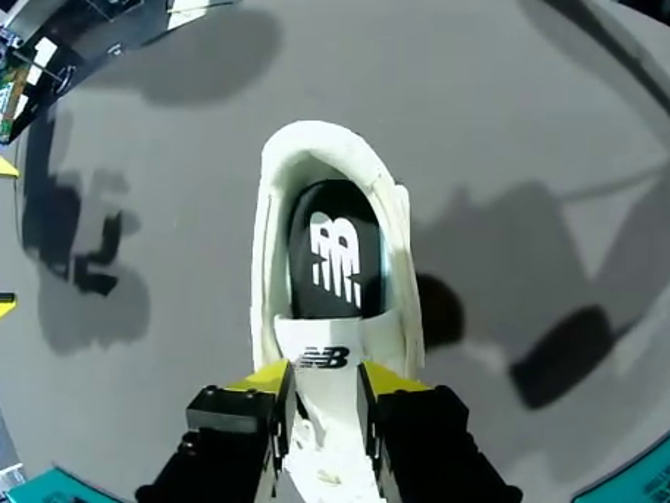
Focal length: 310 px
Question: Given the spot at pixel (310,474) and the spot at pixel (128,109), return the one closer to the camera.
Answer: The nearer to the camera, of the spot at pixel (310,474) and the spot at pixel (128,109), is the spot at pixel (310,474).

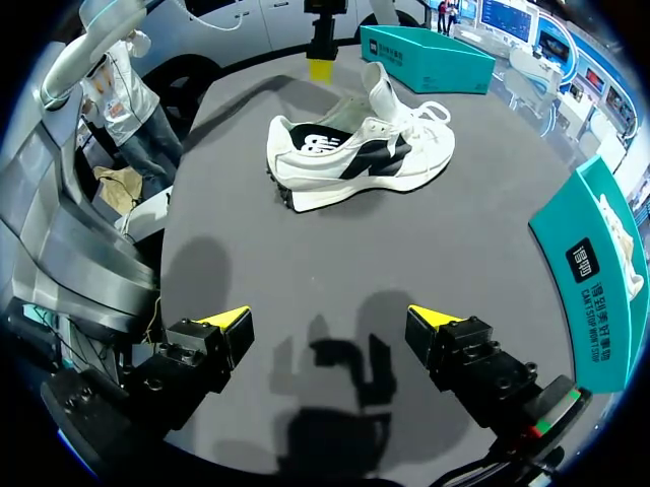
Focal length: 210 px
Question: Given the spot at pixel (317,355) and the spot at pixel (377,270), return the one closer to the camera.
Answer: The nearer to the camera, of the spot at pixel (317,355) and the spot at pixel (377,270), is the spot at pixel (317,355).

